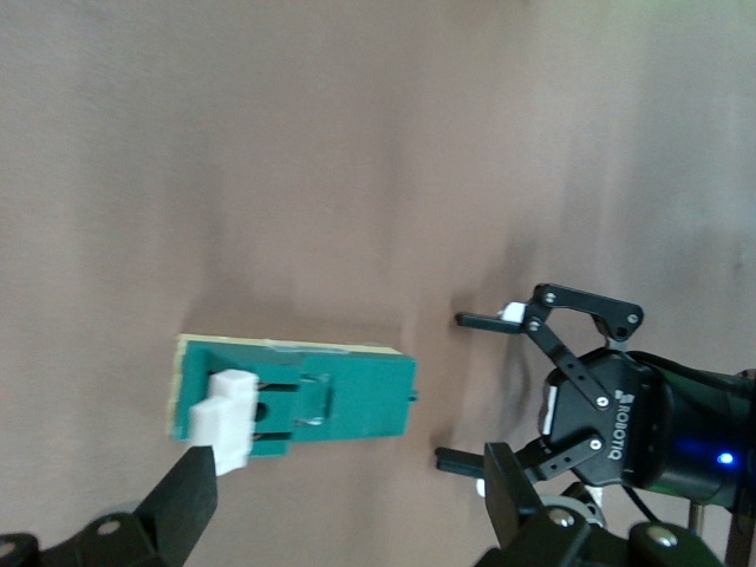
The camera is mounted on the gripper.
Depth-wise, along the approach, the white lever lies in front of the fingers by 0.005 metres.
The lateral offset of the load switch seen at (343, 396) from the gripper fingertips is 0.007 metres left.
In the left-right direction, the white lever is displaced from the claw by 0.046 metres left.
